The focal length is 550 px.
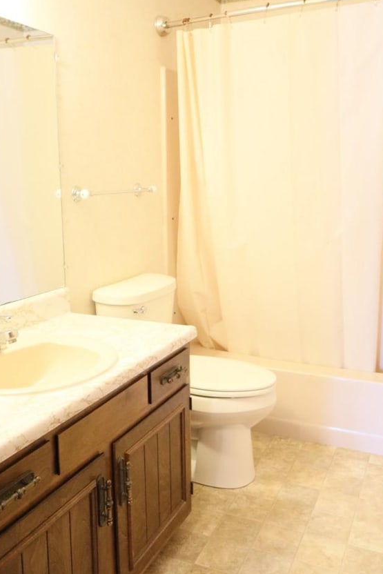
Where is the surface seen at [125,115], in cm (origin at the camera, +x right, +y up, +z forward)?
(-28, 72, 230)

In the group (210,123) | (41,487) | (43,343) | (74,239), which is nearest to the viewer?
(41,487)

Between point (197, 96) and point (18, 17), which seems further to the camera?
point (197, 96)

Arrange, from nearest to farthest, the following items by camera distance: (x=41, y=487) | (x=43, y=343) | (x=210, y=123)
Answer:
(x=41, y=487), (x=43, y=343), (x=210, y=123)

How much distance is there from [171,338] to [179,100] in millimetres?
1421

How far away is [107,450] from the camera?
1392mm

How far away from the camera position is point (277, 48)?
2416 mm

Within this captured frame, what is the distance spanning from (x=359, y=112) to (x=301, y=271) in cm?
75

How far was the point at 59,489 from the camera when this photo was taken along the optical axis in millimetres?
1212

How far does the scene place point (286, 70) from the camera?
7.93 feet

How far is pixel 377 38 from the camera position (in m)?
2.23

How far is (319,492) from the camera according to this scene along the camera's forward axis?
2.20 m

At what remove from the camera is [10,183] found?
1.72m

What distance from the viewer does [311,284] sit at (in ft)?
8.43

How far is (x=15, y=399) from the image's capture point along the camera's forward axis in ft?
3.92

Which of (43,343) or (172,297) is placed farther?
(172,297)

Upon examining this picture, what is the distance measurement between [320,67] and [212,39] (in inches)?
20.7

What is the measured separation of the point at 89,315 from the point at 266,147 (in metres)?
1.18

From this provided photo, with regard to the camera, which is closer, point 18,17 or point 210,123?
point 18,17

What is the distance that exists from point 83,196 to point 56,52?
1.64ft

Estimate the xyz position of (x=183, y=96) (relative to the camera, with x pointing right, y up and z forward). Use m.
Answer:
(-0.04, 0.91, 2.59)

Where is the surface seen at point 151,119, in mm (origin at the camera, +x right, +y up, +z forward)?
(-185, 772, 2507)

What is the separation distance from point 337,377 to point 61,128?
5.26 ft
